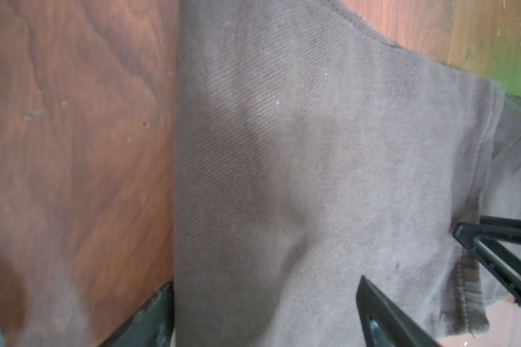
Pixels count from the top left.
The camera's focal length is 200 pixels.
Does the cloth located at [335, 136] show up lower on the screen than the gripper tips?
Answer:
no
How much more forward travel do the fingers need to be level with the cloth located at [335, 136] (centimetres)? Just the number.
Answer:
5.0
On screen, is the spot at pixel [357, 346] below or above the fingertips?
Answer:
below
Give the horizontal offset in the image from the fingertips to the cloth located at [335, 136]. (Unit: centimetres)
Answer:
right by 3.9
